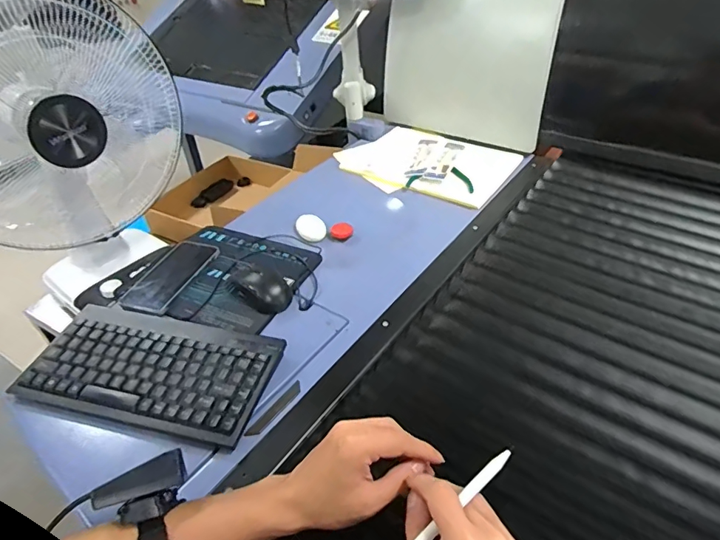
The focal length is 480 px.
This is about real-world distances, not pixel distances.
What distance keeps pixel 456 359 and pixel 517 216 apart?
36.5 centimetres

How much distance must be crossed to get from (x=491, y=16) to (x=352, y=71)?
0.331 metres

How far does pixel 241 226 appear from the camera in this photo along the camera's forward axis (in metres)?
0.848

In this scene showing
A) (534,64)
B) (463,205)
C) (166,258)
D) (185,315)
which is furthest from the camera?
(534,64)

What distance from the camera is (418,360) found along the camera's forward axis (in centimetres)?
59.8

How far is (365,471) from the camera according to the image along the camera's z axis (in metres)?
0.392

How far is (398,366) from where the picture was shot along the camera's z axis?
590 mm

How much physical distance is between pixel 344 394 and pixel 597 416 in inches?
11.39

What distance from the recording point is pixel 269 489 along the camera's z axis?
0.402 m

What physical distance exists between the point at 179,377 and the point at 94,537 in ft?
0.649

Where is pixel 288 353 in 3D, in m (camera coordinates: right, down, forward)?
(-0.091, 0.107, 0.608)

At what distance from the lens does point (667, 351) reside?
599mm

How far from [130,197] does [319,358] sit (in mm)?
687

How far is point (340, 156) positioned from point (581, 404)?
27.48 inches

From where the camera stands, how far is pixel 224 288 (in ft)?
2.360

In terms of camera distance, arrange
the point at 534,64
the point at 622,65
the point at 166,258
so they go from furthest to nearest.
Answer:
1. the point at 622,65
2. the point at 534,64
3. the point at 166,258

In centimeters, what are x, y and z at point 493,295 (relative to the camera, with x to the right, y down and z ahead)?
(19.5, 3.7, 69.2)

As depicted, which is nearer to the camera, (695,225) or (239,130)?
(695,225)

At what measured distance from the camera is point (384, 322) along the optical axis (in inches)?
25.67

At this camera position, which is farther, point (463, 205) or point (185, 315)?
point (463, 205)

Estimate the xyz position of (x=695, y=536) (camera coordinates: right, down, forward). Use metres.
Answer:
(0.321, 0.256, 0.447)

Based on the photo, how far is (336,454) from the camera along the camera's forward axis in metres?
0.386
